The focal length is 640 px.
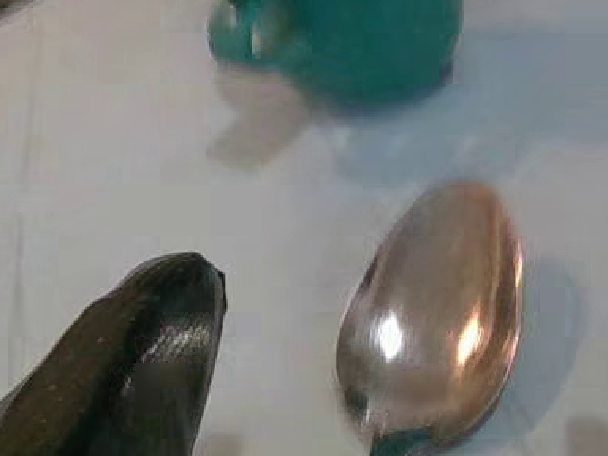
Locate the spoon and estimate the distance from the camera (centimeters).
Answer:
[429, 328], 13.4 centimeters

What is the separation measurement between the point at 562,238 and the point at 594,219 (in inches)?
0.47

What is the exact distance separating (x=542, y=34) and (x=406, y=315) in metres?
0.170

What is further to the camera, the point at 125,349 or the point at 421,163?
the point at 421,163

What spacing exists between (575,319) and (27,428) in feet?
0.411

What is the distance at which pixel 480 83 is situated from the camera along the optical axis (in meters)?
0.237

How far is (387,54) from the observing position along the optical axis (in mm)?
211

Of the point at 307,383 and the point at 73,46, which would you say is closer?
the point at 307,383

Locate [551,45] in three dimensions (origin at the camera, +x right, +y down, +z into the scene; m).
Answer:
(0.098, -0.072, 0.247)

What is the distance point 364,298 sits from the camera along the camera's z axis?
0.481 ft

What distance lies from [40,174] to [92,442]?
0.205 m

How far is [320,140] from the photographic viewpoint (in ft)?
0.751

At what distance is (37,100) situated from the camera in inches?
11.88

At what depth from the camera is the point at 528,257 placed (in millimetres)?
166

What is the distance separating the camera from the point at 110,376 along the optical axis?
68 mm

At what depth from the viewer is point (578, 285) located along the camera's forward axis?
155mm

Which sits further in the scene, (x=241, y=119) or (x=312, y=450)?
(x=241, y=119)

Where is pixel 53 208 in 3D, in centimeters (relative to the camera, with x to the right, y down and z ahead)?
(-8.6, -0.7, 23.0)
